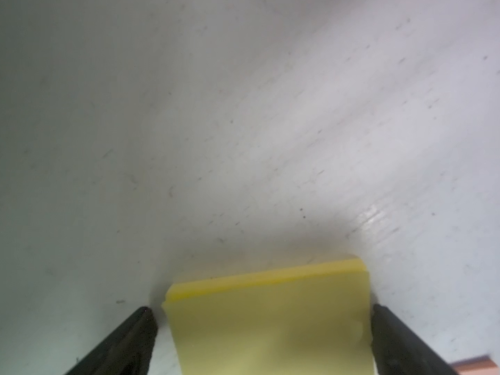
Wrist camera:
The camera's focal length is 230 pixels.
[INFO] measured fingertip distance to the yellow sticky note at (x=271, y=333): 1.2 centimeters
